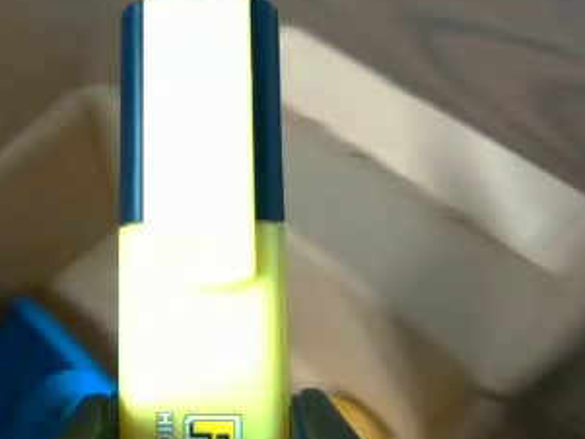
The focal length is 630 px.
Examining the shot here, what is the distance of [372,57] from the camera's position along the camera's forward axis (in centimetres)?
39.9

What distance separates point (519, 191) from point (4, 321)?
0.862 feet

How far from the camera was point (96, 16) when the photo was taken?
40.6 cm

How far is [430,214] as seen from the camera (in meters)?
0.346

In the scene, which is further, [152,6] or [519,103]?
[519,103]

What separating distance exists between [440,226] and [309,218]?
0.223 ft

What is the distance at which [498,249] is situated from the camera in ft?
1.112

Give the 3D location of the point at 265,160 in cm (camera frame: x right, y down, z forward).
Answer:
(-0.4, -0.8, 9.0)

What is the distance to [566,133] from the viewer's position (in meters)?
0.378

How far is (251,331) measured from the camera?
0.283 ft

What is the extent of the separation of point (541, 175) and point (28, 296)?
0.857ft

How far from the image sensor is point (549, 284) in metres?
0.332

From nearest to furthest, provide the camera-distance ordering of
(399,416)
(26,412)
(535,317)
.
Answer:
1. (26,412)
2. (399,416)
3. (535,317)

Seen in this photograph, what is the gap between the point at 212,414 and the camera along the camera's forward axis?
8.4cm

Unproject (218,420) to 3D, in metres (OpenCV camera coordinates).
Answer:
(-0.010, 0.027, 0.084)

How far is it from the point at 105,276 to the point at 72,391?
6.9 cm

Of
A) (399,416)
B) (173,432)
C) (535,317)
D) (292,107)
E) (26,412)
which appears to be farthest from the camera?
(292,107)

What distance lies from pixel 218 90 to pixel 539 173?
274 millimetres

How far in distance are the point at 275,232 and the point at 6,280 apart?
225 mm

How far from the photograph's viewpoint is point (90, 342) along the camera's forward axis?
29.6 centimetres

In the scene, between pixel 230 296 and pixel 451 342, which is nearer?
pixel 230 296

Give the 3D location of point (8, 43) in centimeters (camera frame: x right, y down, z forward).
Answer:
(-18.6, -11.6, 39.2)

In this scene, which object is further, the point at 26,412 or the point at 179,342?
the point at 26,412
